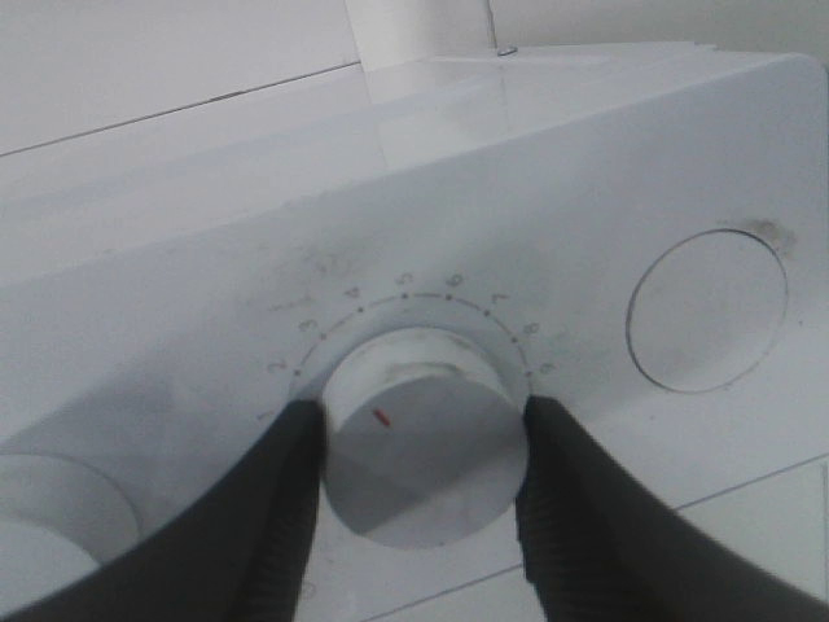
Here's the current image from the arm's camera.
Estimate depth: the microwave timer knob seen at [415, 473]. Looks like 11.0 centimetres.
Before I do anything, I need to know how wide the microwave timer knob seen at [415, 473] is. My estimate is 3.4 centimetres.
